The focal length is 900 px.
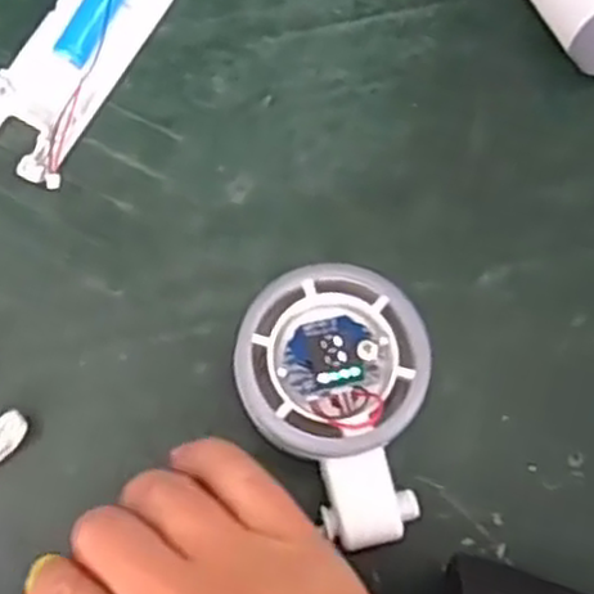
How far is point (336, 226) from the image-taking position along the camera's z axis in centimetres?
34.4

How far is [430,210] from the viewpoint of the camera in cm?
34.6

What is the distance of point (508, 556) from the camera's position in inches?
12.47

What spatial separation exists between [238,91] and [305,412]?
5.52 inches

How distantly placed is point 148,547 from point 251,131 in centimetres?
16.4

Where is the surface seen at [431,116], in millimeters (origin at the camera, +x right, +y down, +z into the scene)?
(52, -71, 354)

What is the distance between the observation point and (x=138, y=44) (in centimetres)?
35.2

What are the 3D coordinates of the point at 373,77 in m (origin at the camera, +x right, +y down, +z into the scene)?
(0.030, -0.087, 0.356)

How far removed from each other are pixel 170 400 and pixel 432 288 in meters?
0.104

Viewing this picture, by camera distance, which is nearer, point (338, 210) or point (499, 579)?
point (499, 579)

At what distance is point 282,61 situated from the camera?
1.165ft

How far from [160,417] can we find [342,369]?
0.081 meters

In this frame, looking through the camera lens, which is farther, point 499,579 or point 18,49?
point 18,49

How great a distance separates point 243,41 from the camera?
35.6 centimetres

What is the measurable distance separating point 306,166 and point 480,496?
0.135 metres

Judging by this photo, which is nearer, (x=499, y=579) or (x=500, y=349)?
(x=499, y=579)

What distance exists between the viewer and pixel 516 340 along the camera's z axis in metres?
0.335

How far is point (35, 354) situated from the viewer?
1.081ft

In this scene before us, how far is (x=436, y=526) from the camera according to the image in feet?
1.046

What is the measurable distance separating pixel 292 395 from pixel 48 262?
0.116m

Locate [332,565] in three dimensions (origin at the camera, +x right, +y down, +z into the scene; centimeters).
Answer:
(0.9, 7.5, 26.3)
